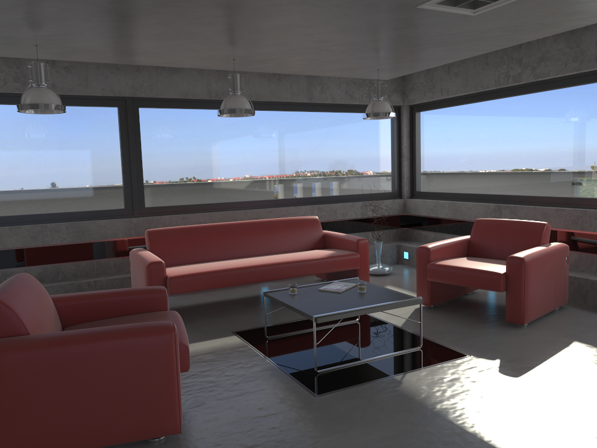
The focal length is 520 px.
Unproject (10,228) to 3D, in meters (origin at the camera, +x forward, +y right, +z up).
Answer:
(5.85, -3.25, -0.05)

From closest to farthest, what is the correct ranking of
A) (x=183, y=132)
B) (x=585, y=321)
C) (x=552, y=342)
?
(x=552, y=342)
(x=585, y=321)
(x=183, y=132)

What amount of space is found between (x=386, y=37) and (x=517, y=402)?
10.2 ft

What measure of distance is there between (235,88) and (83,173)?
2361 mm

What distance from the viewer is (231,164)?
281 inches

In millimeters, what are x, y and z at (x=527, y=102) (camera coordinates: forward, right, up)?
(6426, 2844, 1511)

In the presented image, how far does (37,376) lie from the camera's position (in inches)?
105

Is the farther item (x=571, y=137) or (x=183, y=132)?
(x=183, y=132)

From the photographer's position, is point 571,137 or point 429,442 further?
point 571,137

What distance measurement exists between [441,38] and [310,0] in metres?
1.71

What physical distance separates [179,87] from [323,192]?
2594 millimetres

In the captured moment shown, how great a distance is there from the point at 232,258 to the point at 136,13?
3148 mm

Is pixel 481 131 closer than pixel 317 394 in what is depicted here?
No

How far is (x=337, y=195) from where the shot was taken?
7.97 m

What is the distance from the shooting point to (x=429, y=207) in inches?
311

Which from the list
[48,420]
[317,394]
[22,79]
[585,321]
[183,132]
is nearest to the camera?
[48,420]

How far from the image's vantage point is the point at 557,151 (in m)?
6.12

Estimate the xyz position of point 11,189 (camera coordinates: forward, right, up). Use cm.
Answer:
(595, -331, 39)

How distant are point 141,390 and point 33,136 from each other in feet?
14.2

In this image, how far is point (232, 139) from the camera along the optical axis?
280 inches

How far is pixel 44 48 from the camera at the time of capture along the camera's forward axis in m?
4.55

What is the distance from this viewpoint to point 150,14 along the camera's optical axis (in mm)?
3677

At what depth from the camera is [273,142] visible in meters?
7.41
